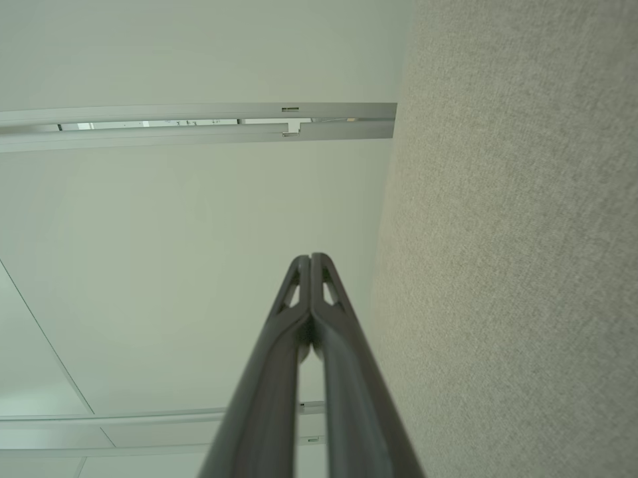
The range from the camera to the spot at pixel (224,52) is 59 cm.
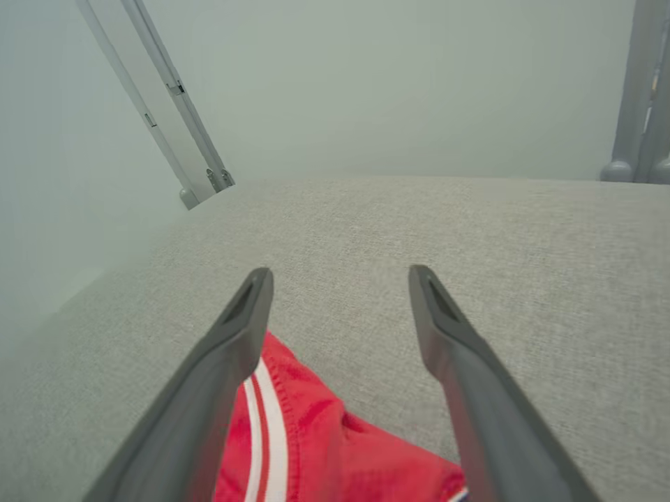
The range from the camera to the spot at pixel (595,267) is 23 cm.
